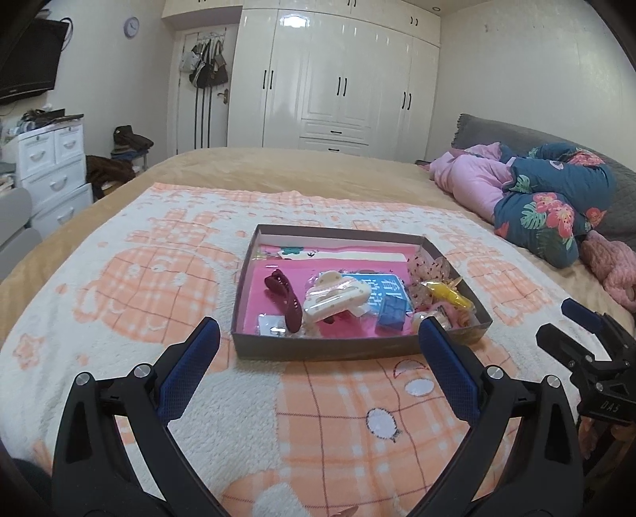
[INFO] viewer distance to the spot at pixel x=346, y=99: 231.2 cm
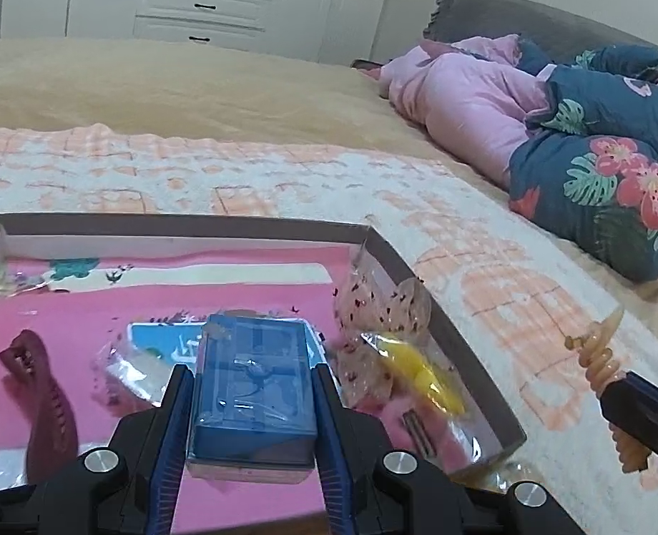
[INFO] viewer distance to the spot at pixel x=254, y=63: 131.3 cm
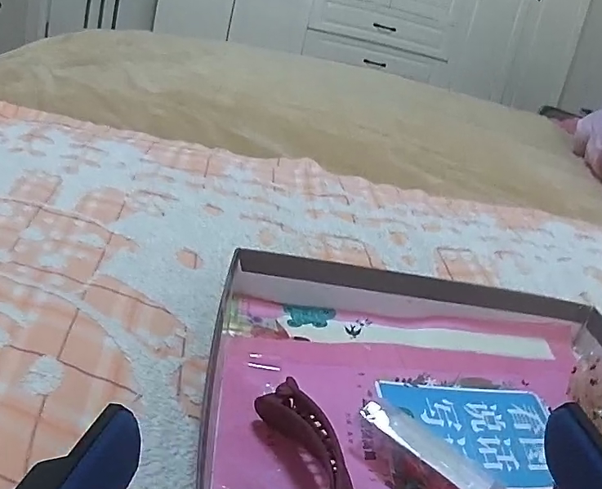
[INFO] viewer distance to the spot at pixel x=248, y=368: 29.5 cm
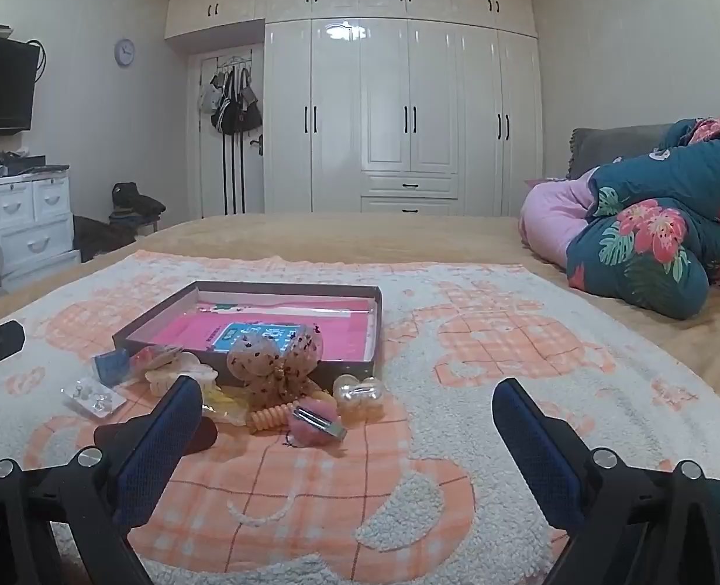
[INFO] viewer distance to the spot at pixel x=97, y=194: 195.0 cm
